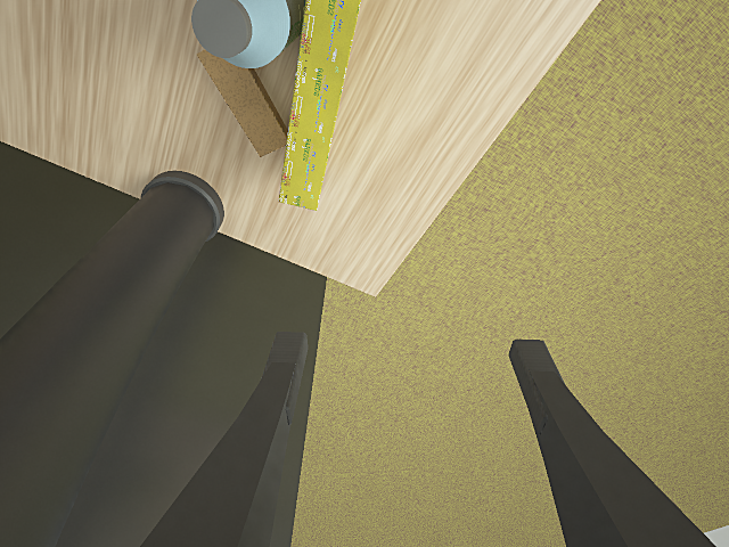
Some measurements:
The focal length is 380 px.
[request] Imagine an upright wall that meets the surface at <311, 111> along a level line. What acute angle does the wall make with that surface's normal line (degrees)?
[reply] 0°
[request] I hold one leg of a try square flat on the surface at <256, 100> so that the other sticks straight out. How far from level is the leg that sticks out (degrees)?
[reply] 89°
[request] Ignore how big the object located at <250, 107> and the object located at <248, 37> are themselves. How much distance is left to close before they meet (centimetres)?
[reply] 1.5 cm
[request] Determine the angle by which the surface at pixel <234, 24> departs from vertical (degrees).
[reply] 90°
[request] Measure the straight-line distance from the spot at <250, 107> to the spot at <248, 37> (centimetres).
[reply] 16.3 cm
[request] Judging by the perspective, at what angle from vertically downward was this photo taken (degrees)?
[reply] 38°
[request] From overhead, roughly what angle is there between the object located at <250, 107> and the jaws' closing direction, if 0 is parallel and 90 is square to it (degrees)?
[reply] 66°
